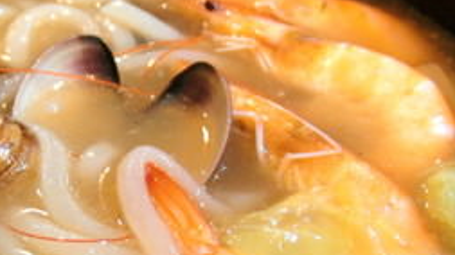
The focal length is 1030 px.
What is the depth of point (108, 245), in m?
0.196
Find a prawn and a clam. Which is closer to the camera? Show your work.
Prawn: pixel (306, 237), depth ≈ 19.1 cm
Clam: pixel (130, 126), depth ≈ 22.1 cm
Comparison: 19.1 < 22.1
Closer to the camera: prawn
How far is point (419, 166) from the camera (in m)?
0.212
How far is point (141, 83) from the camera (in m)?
0.234
